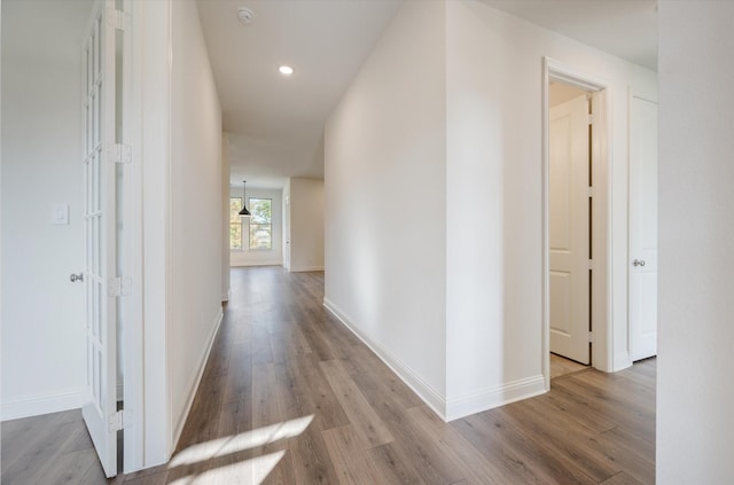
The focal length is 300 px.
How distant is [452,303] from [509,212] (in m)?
0.75

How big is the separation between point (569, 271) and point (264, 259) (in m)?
10.3

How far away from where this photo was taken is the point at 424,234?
6.70 feet

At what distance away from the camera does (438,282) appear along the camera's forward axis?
1902mm

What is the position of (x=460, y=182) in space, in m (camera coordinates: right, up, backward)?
(0.58, 0.37, -1.84)

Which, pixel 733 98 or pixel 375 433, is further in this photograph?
pixel 375 433

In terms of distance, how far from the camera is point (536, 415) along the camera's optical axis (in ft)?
6.08

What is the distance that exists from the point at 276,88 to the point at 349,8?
1.63 meters

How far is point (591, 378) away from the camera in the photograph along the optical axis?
2340 mm

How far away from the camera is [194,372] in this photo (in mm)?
2164

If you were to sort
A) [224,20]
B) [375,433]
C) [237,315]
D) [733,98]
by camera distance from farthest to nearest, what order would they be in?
[237,315]
[224,20]
[375,433]
[733,98]

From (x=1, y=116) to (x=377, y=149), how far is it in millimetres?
2496

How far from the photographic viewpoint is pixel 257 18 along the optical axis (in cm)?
240

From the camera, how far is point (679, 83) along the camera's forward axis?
2.54 feet

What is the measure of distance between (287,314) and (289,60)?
317cm

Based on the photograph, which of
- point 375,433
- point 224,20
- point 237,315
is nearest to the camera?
point 375,433

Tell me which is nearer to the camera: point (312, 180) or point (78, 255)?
point (78, 255)

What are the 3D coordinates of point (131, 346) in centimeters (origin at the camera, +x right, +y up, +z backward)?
(-110, -49, -138)

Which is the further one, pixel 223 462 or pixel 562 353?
pixel 562 353

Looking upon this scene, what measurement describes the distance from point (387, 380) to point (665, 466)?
5.63ft

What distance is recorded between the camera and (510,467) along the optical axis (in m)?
1.44

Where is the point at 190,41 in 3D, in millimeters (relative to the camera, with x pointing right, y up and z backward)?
(-1224, 1396, -2053)

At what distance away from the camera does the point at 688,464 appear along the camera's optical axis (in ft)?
2.54
